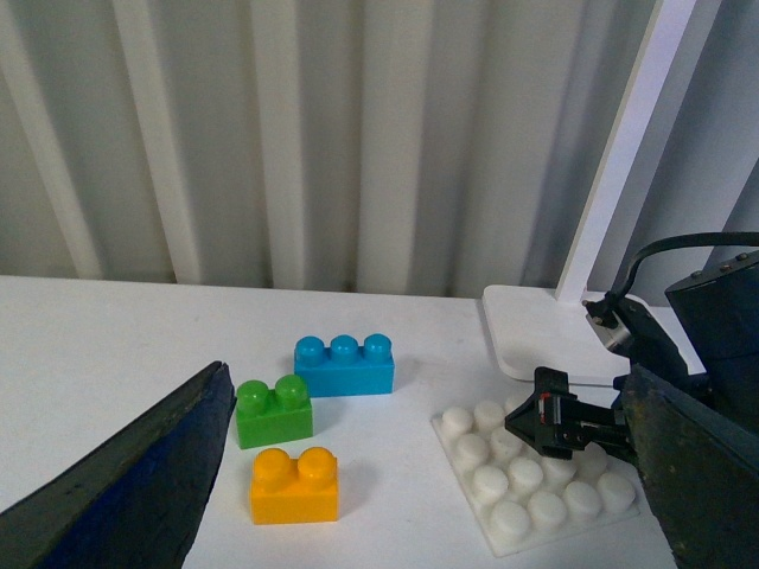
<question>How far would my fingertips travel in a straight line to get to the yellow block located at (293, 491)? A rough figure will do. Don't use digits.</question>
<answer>Twenty-eight centimetres.</answer>
